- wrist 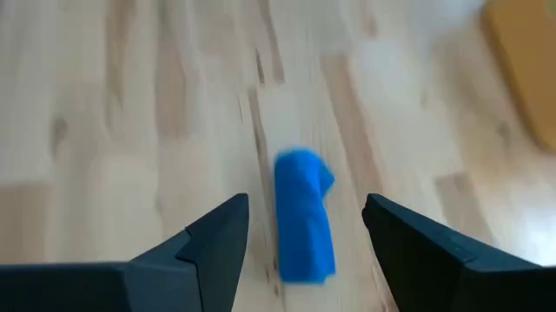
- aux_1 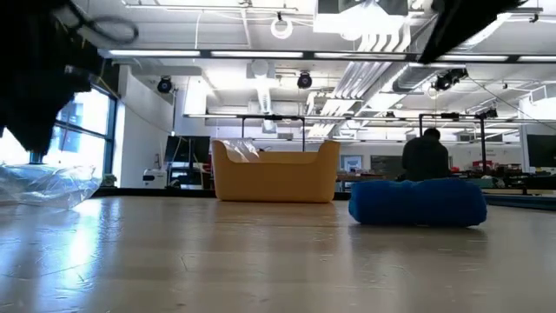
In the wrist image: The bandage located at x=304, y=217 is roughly 4.4 centimetres across.
